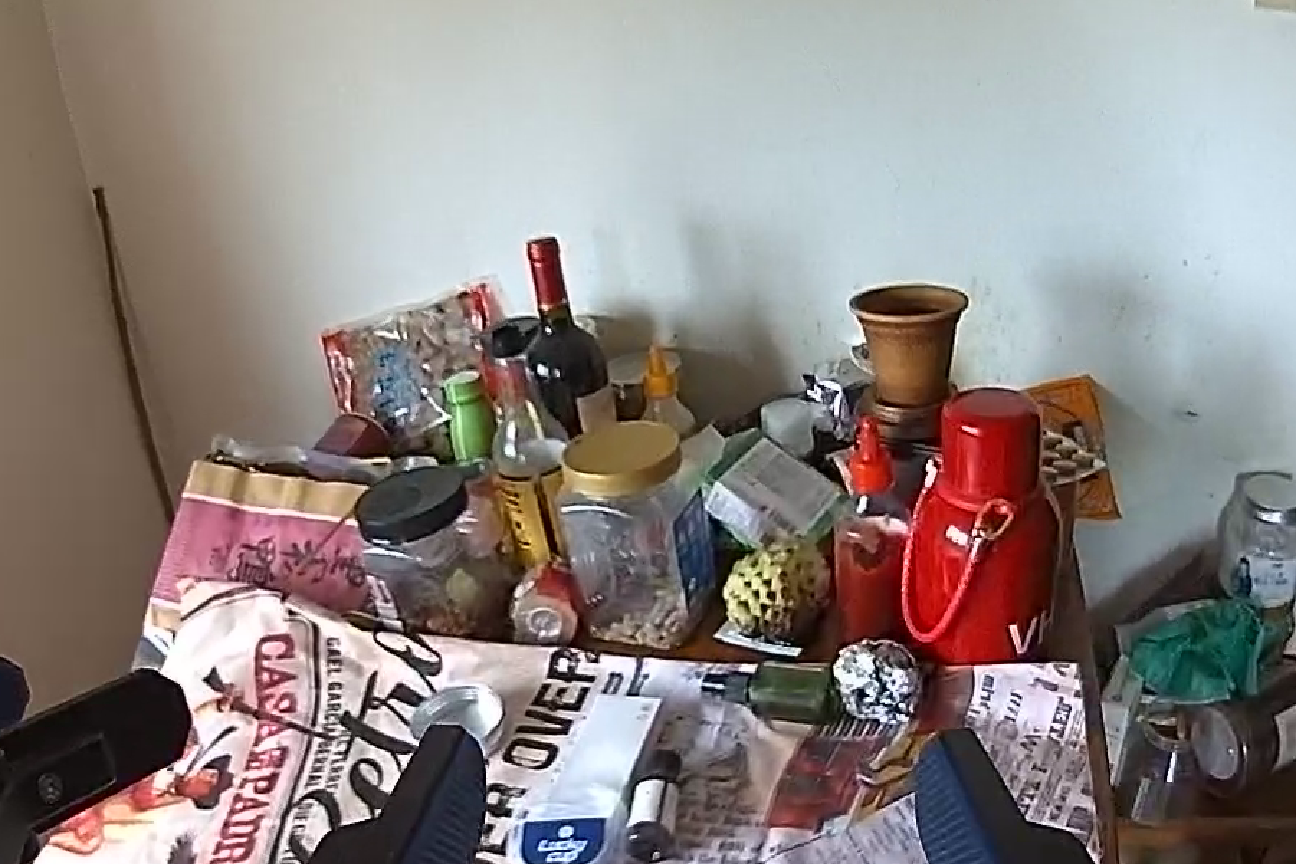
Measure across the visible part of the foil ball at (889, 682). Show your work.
True size ≈ 5.6 cm
Edge pixels: (834, 682), (922, 682)
Size in the image = 922 - 834 = 88 px
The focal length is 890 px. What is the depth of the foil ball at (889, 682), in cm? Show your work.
Distance from the camera = focal length * true size / size in the image = 890 * 5.6 / 88 = 56.6 cm
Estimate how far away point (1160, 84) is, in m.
0.610
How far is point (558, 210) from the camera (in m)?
0.820
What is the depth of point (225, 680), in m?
0.633
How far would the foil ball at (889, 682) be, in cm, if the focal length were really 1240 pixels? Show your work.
Distance from the camera = focal length * true size / size in the image = 1240 * 5.6 / 88 = 78.9 cm
